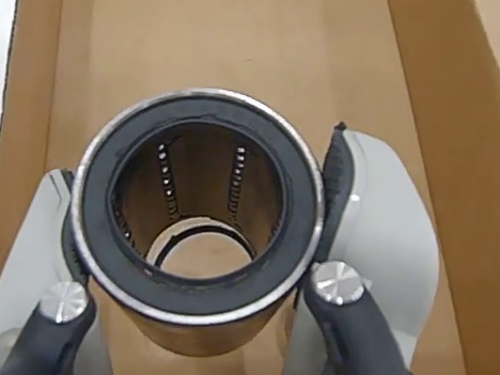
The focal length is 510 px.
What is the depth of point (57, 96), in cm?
27.9
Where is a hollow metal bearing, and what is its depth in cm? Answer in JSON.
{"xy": [201, 106], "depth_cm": 11.6}
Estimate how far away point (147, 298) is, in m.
0.100
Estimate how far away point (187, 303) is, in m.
0.100
